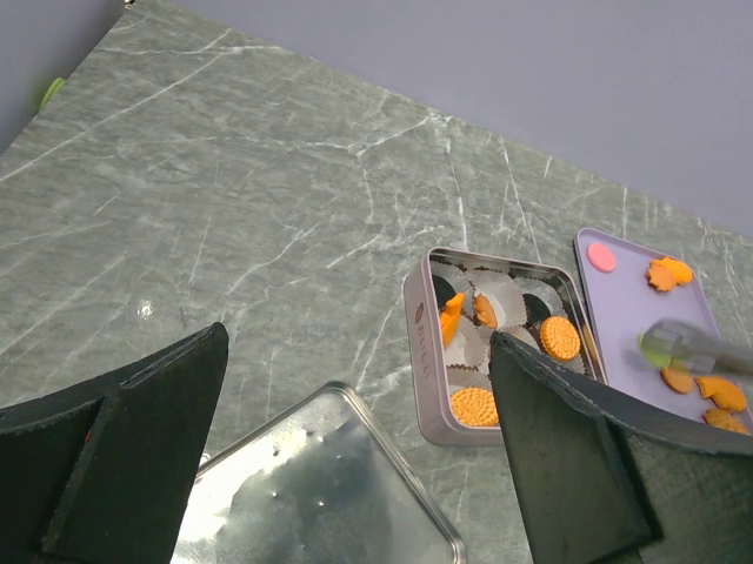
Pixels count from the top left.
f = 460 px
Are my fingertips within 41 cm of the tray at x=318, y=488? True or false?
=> true
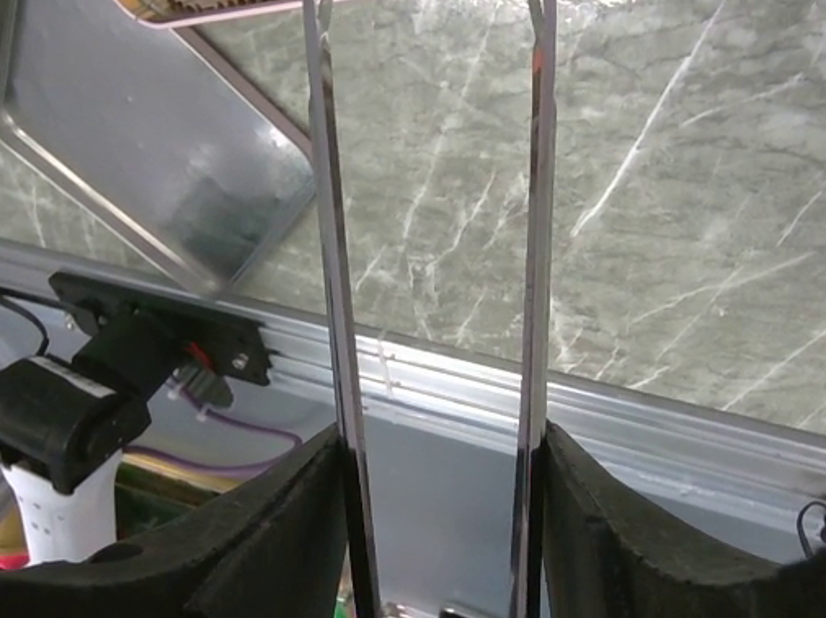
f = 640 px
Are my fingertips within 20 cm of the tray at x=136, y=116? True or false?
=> false
